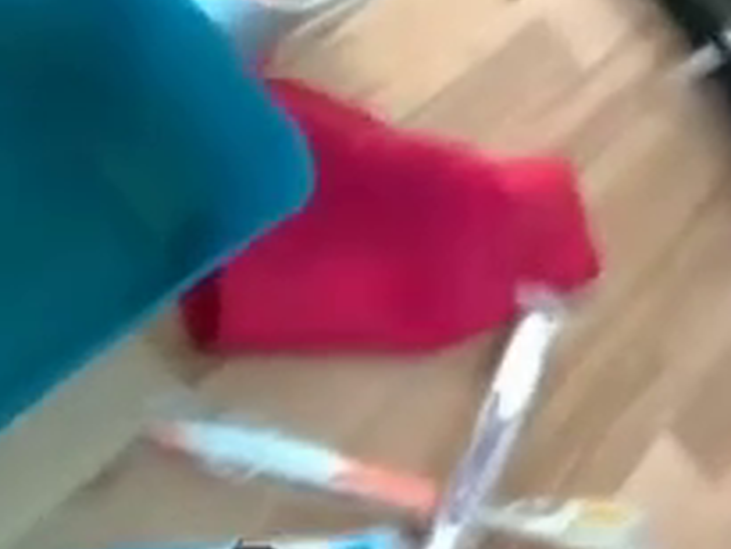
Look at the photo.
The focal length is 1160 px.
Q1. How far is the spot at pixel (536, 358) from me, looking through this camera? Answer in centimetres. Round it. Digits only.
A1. 44

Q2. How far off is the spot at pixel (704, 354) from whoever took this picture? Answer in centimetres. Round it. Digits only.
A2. 52

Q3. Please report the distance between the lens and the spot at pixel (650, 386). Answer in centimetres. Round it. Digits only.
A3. 49

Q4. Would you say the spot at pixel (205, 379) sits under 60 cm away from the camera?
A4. yes

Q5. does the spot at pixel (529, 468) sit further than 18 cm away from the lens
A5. yes

